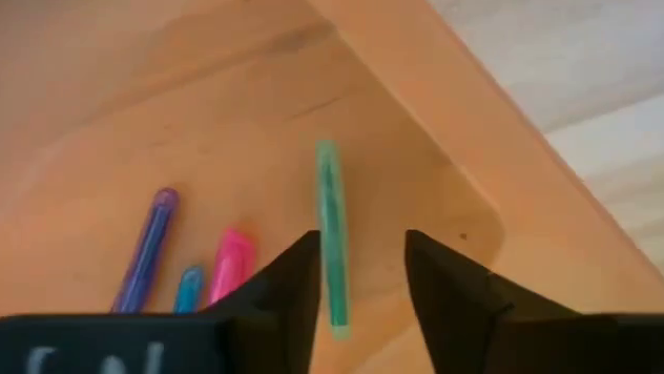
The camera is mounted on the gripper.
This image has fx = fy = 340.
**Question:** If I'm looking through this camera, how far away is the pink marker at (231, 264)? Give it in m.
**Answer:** 0.144

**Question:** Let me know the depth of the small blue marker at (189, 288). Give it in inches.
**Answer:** 6.0

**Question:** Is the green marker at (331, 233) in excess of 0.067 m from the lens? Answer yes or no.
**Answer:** Yes

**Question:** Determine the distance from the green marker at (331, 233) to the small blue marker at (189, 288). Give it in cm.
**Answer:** 6.9

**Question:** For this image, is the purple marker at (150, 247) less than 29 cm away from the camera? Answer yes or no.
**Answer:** Yes

